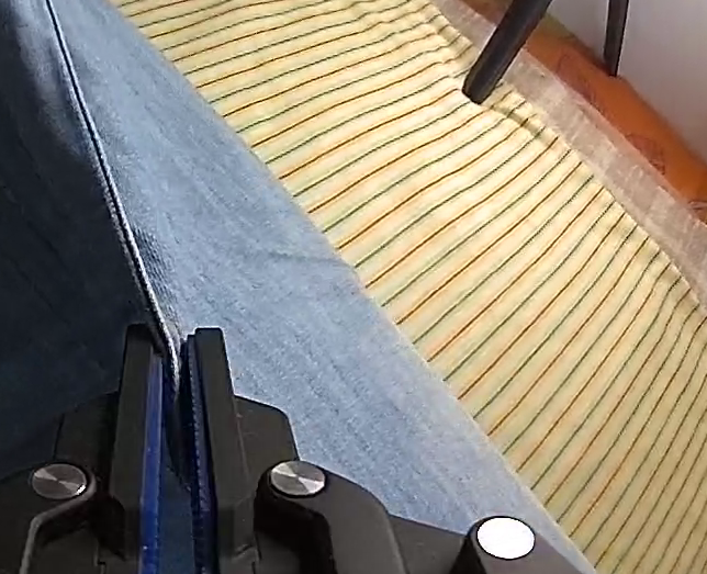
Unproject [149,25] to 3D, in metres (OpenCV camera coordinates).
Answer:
(-0.097, -0.128, 0.310)

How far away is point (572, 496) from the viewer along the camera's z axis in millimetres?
278

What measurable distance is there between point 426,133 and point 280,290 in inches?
7.47

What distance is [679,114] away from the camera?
0.47 meters

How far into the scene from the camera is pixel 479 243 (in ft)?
1.05

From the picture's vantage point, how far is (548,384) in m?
0.30

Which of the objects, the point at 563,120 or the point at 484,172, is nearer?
the point at 484,172

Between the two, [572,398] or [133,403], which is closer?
[133,403]

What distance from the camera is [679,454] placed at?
1.030 ft

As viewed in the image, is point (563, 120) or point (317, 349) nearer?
point (317, 349)

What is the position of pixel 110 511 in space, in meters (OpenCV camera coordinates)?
(-0.027, 0.028, 0.076)

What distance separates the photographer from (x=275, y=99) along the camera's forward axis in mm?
314

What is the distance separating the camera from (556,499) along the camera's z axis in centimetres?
27.3

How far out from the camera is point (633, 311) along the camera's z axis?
0.34 m

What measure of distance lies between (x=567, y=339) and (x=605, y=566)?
0.11m

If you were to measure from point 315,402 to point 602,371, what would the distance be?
198mm

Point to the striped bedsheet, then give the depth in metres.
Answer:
(486, 184), 0.343 metres
